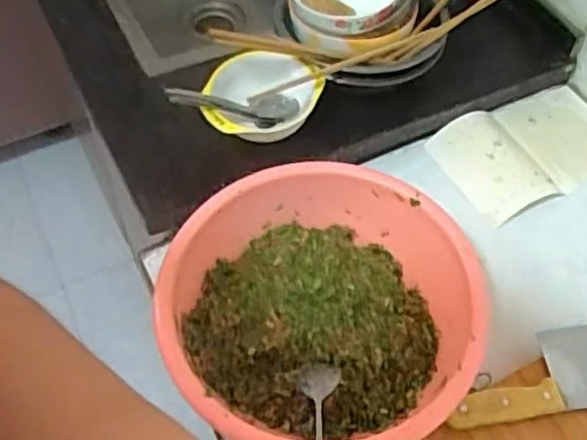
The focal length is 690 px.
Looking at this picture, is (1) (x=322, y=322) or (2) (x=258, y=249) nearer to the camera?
(1) (x=322, y=322)

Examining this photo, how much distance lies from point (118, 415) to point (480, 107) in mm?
662

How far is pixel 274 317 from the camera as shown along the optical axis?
0.634m

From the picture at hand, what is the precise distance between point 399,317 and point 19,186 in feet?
4.144

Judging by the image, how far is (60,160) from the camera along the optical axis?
1.757m

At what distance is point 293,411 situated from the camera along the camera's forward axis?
0.627 meters

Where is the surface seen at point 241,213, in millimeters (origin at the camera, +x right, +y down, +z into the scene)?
(-51, -7, 707)

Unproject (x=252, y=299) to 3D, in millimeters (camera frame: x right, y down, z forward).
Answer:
(-36, 72, 644)

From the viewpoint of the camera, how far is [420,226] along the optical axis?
673 mm

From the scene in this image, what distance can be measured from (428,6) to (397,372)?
41.9cm

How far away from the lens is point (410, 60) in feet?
2.561

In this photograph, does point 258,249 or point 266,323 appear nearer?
point 266,323

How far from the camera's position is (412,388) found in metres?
0.637

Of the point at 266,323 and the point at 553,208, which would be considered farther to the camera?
the point at 553,208

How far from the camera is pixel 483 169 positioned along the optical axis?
0.795 meters

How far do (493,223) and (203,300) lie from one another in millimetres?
340

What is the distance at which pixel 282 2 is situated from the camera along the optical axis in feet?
2.560

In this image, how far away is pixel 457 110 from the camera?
81.8 cm

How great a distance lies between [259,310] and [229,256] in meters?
0.100

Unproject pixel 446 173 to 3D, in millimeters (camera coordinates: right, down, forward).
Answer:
(183, -56, 811)

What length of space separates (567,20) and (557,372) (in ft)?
1.550
